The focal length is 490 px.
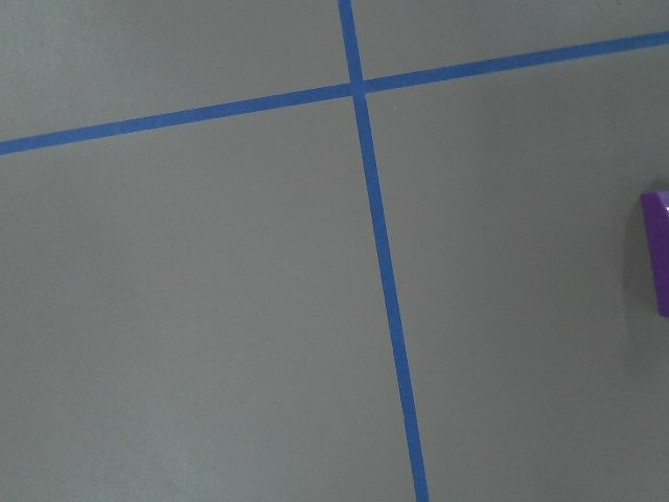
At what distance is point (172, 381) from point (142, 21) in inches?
10.93

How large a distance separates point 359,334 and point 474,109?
19.2cm

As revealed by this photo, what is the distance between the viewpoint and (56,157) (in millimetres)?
375

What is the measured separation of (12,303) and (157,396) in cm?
13.5

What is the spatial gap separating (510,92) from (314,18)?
15.9 centimetres

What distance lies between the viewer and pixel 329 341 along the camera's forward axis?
374 mm

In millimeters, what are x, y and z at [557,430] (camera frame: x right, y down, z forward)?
(171, 136, 373)

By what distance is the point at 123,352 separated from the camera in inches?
14.86

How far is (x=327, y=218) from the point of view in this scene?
372mm

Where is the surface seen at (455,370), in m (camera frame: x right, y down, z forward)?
(0.092, 0.090, 0.373)

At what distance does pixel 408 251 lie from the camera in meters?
0.372

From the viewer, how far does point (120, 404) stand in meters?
0.378

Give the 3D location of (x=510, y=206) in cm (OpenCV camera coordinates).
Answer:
(13.4, -3.6, 37.0)

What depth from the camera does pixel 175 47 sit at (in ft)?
1.219

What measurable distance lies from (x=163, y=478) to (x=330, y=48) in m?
0.356

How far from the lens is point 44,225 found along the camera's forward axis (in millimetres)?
376

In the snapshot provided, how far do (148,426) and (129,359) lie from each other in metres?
0.054

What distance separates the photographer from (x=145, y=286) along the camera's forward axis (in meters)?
0.376
